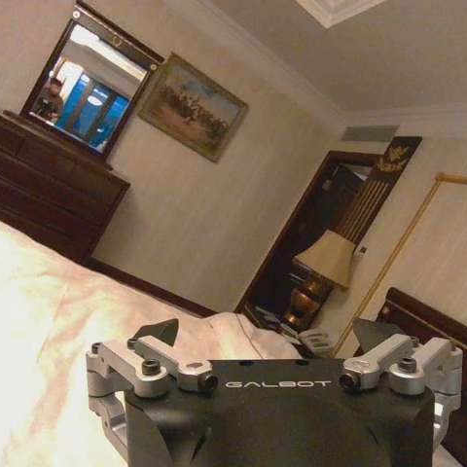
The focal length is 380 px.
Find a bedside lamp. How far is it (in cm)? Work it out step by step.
Position in the image: (327, 258)
Endpoints: (290, 303), (352, 241)
Apparent span = √((352 - 290)² + (303 - 241)²) = 88 px
True span ≈ 59.5 cm
Distance = focal length × true span / apparent span = 380 × 59.5 / 88 = 256.9 cm
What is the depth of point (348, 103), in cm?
350.0
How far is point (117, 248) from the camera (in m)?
3.37
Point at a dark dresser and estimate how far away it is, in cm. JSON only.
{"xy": [1, 167], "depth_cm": 252.6}
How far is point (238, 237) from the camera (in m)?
3.72
